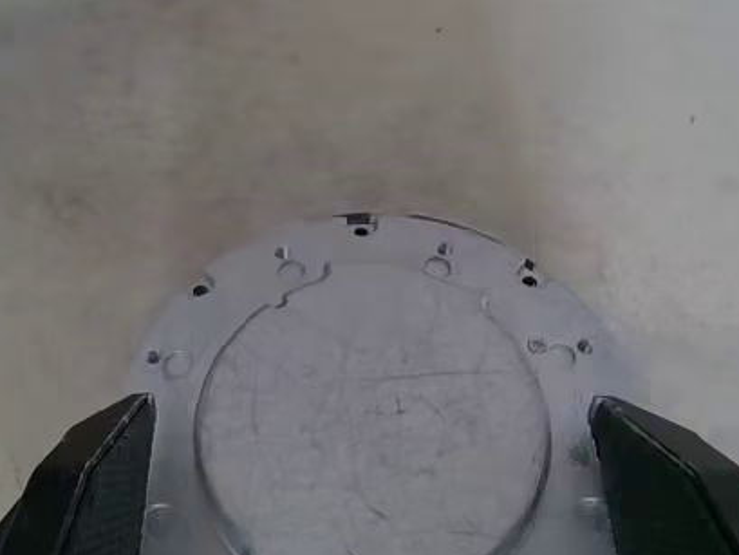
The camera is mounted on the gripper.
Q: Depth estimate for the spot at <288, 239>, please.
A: approximately 12.0cm
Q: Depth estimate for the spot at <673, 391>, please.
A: approximately 15.9cm
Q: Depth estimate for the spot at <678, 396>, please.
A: approximately 15.8cm
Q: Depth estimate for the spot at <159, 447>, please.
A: approximately 10.1cm
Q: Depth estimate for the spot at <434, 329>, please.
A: approximately 11.1cm
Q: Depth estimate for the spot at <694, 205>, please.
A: approximately 19.1cm
